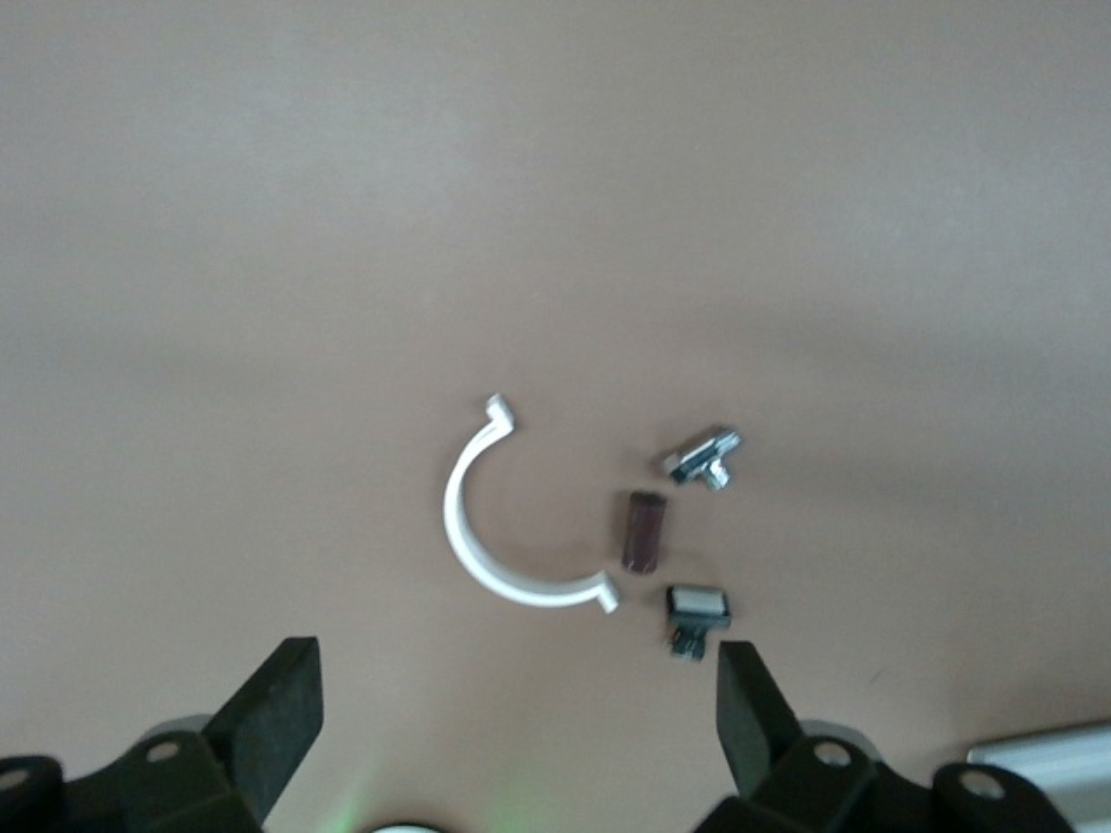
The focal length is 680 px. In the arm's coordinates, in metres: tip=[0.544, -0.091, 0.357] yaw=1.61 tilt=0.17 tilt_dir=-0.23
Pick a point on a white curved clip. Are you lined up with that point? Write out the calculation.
White curved clip: pixel (492, 573)
Where the gripper would land: (569, 385)
Offset right in the picture ≈ -0.065 m
Offset up in the picture ≈ -0.154 m
Picture right, in the arm's axes = (cos(yaw), sin(yaw)) = (cos(1.61), sin(1.61)) = (-0.039, 0.999)
Picture up, in the arm's axes = (-sin(yaw), cos(yaw)) = (-0.999, -0.039)
Move = offset right · picture right + offset up · picture up = -0.065 · (-0.039, 0.999) + (-0.154) · (-0.999, -0.039) = (0.156, -0.059) m
Goal = tip + move = (0.544, -0.091) + (0.156, -0.059) = (0.700, -0.150) m
Length of the move = √(0.156² + (-0.059)²) = 0.167 m
Lined up (within 0.02 m)? 0.167 ≥ 0.02, so no
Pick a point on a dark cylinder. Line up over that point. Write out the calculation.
Dark cylinder: pixel (646, 504)
Where the gripper would land: (569, 385)
Offset right in the picture ≈ 0.058 m
Offset up in the picture ≈ -0.091 m
Picture right, in the arm's axes = (cos(yaw), sin(yaw)) = (cos(1.61), sin(1.61)) = (-0.039, 0.999)
Picture up, in the arm's axes = (-sin(yaw), cos(yaw)) = (-0.999, -0.039)
Move = offset right · picture right + offset up · picture up = 0.058 · (-0.039, 0.999) + (-0.091) · (-0.999, -0.039) = (0.089, 0.061) m
Goal = tip + move = (0.544, -0.091) + (0.089, 0.061) = (0.633, -0.030) m
Length of the move = √(0.089² + 0.061²) = 0.108 m
Lined up before the move (within 0.02 m)? 0.108 ≥ 0.02, so no
